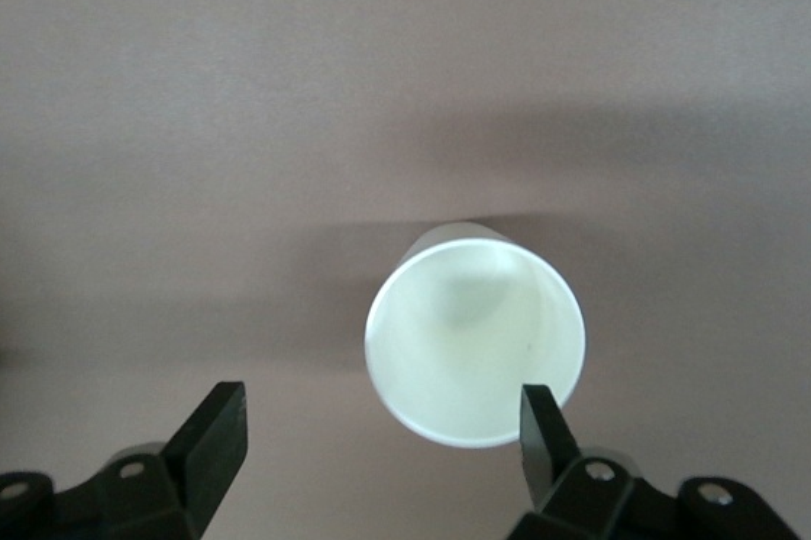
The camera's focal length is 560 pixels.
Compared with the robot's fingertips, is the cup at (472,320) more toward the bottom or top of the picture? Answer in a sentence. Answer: The cup at (472,320) is nearer the top of the picture than the robot's fingertips.
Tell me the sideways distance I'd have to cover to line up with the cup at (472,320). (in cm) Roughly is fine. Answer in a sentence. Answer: The arm's lateral step to align the jaws with the cup at (472,320) is 4 cm to the right.
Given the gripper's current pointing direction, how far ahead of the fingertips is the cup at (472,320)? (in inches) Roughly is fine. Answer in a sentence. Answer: The remaining forward travel before the fingers are even with the cup at (472,320) is 4 in.
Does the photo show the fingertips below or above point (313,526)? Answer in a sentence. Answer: In the photo, the fingertips are above point (313,526).
